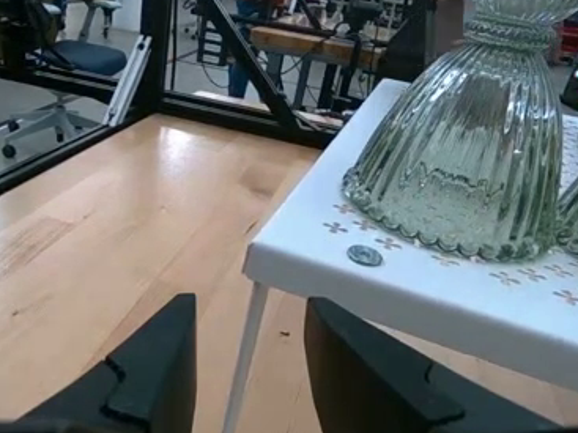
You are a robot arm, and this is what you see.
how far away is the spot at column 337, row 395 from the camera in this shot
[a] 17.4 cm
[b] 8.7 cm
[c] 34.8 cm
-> b
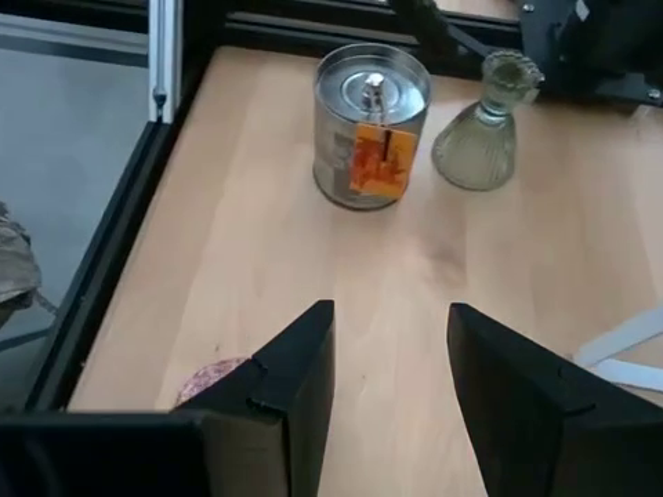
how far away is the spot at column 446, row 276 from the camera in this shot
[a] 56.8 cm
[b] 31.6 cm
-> b
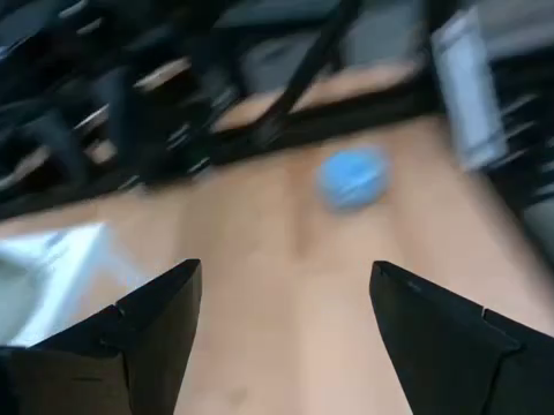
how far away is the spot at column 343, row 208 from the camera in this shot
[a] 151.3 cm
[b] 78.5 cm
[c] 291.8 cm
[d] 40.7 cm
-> d
